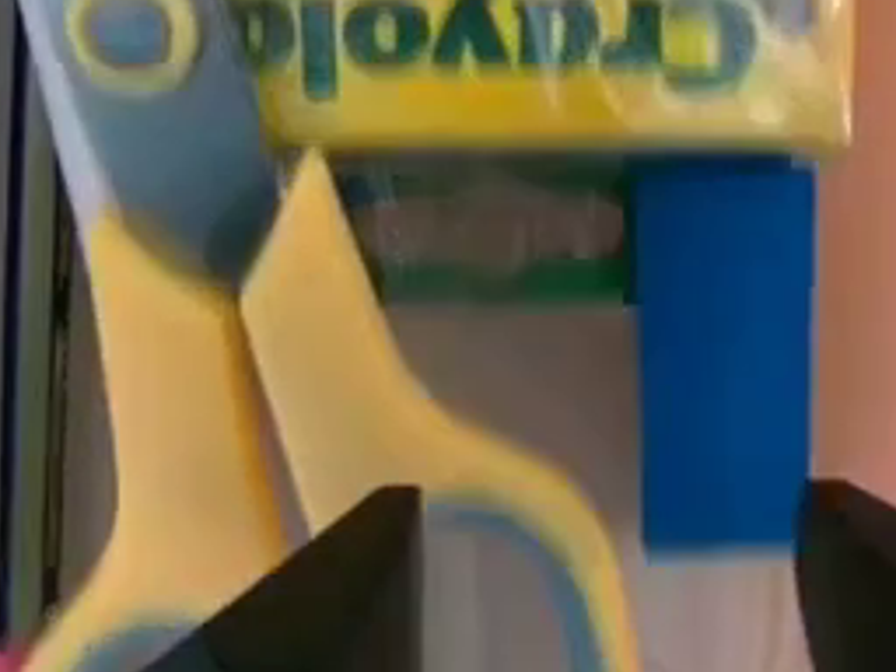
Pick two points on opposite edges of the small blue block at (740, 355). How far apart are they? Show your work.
Actual span ≈ 1.8 cm
Opposite edges: (638, 355), (810, 355)
Span in the image = 810 - 638 = 172 px
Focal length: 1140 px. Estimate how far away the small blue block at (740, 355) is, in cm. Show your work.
Depth = focal length * actual span / span in the image = 1140 * 1.8 / 172 = 11.9 cm
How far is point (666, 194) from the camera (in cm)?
11.4
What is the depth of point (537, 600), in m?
0.141
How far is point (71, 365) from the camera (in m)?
0.140
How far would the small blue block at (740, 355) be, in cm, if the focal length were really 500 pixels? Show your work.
Depth = focal length * actual span / span in the image = 500 * 1.8 / 172 = 5.2 cm
